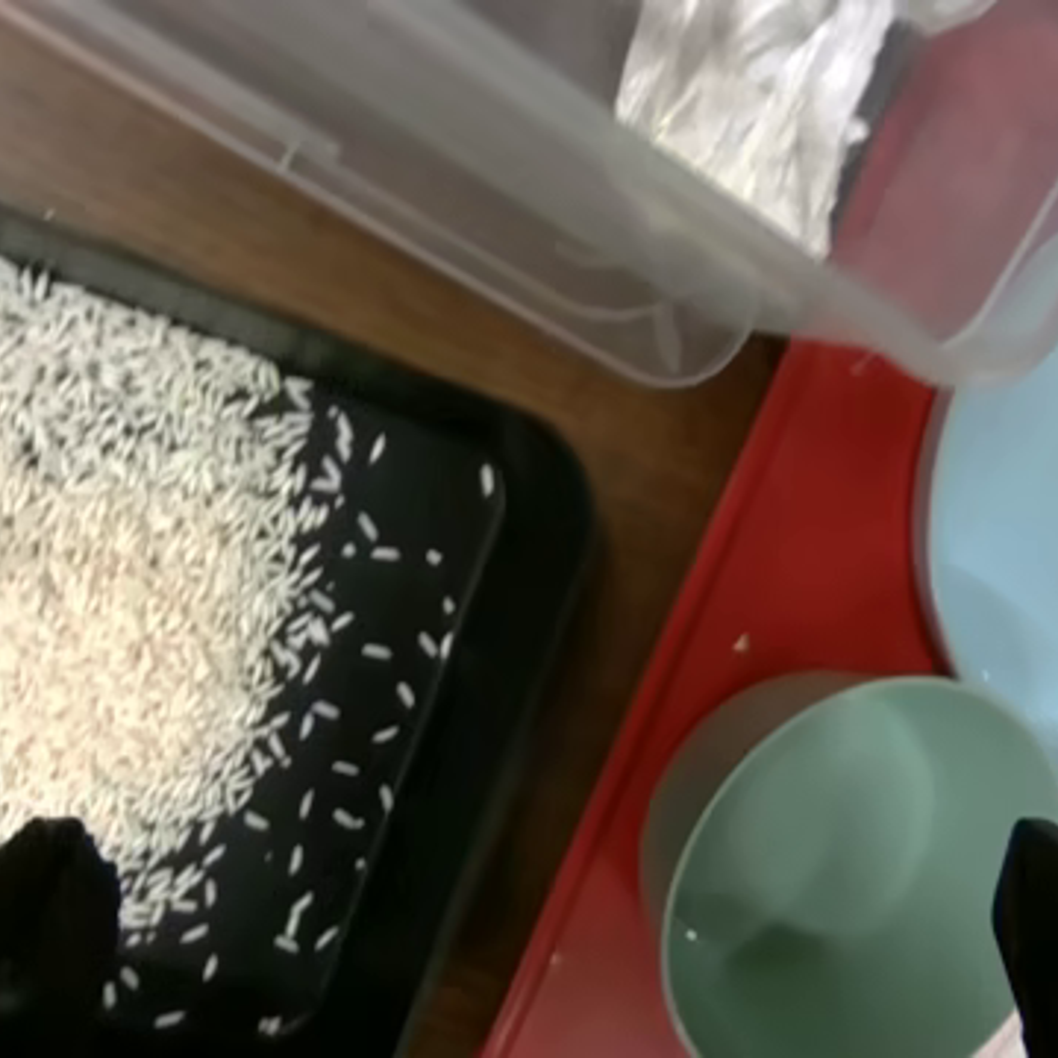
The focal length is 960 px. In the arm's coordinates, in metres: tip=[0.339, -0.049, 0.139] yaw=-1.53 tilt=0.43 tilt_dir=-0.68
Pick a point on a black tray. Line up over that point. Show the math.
Black tray: pixel (512, 533)
Going straight down, the gripper lands at: (380, 586)
Offset right in the picture: about 0.033 m
Offset up in the picture: about 0.014 m
Picture right, in the arm's axes = (cos(yaw), sin(yaw)) = (cos(-1.53), sin(-1.53)) = (0.041, -0.999)
Picture up, in the arm's axes = (-sin(yaw), cos(yaw)) = (0.999, 0.041)
Move = offset right * picture right + offset up * picture up = 0.033 * (0.041, -0.999) + 0.014 * (0.999, 0.041) = (0.015, -0.032) m
Target = tip + move = (0.339, -0.049) + (0.015, -0.032) = (0.354, -0.081) m
Distance to move = sqrt(0.015^2 + (-0.032)^2) = 0.035 m
Lined up before the move (within 0.02 m)? 0.035 >= 0.02, so no
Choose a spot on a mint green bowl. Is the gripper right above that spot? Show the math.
Mint green bowl: pixel (844, 794)
Going straight down, the gripper lands at: (380, 586)
Offset right in the picture: about 0.136 m
Offset up in the picture: about -0.069 m
Picture right, in the arm's axes = (cos(yaw), sin(yaw)) = (cos(-1.53), sin(-1.53)) = (0.041, -0.999)
Picture up, in the arm's axes = (-sin(yaw), cos(yaw)) = (0.999, 0.041)
Move = offset right * picture right + offset up * picture up = 0.136 * (0.041, -0.999) + (-0.069) * (0.999, 0.041) = (-0.063, -0.139) m
Target = tip + move = (0.339, -0.049) + (-0.063, -0.139) = (0.276, -0.188) m
Distance to move = sqrt((-0.063)^2 + (-0.139)^2) = 0.153 m
Lined up (within 0.02 m)? 0.153 >= 0.02, so no
